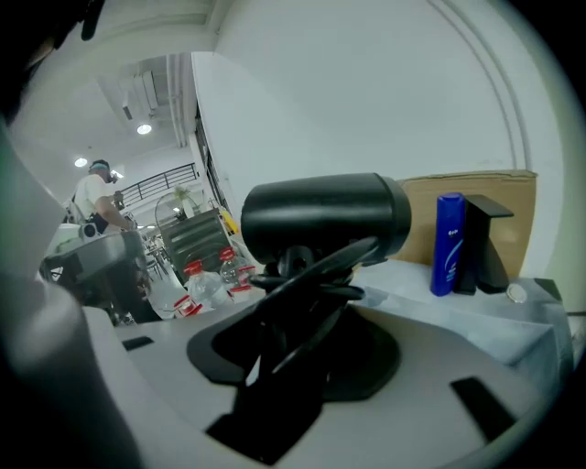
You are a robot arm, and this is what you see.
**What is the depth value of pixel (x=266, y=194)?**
roughly 0.095 m

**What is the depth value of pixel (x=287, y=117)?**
roughly 0.451 m

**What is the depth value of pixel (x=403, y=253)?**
roughly 0.306 m

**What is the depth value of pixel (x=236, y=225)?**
roughly 1.844 m

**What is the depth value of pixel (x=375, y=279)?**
roughly 0.284 m

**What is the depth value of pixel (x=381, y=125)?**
roughly 0.246 m

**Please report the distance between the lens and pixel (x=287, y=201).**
roughly 0.091 m

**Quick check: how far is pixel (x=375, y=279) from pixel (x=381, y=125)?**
roughly 0.369 m

